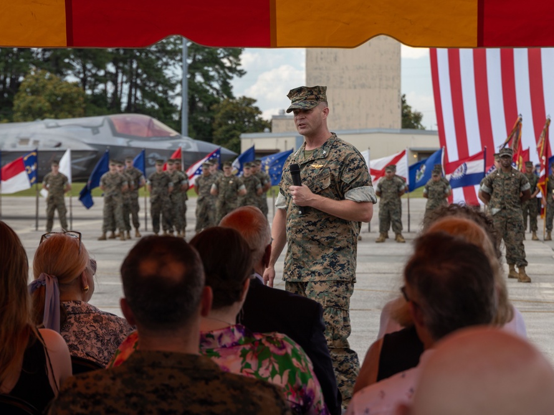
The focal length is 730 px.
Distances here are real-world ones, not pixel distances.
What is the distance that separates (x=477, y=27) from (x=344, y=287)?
174cm

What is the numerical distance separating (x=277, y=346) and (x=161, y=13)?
268 centimetres

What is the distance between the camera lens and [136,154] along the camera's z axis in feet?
102

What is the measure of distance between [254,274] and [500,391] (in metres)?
2.36

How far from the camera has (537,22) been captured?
4.34 m

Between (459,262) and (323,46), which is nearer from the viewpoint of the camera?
(459,262)

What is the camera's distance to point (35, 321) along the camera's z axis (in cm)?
307

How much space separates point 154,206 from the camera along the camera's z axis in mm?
19420

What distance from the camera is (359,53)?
61.0 meters

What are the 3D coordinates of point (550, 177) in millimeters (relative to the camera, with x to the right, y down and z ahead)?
(7305, -816, 19727)

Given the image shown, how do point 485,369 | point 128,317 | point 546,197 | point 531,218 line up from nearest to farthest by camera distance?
point 485,369, point 128,317, point 546,197, point 531,218

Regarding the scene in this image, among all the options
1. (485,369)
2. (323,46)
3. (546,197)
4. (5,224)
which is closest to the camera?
(485,369)

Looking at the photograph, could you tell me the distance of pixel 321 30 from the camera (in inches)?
171

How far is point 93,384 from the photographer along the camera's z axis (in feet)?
5.84

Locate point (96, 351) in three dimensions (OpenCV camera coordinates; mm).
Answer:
(-767, 615, 3113)

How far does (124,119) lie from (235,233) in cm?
3121

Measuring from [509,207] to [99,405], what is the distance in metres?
10.4

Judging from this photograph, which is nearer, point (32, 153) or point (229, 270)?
point (229, 270)

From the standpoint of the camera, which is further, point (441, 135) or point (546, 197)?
point (441, 135)

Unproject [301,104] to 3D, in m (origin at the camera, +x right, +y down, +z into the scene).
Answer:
(0.15, -0.64, 4.56)

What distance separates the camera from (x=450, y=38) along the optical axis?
4.33m

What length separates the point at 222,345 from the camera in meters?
2.32

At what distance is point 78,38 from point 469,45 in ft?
7.64
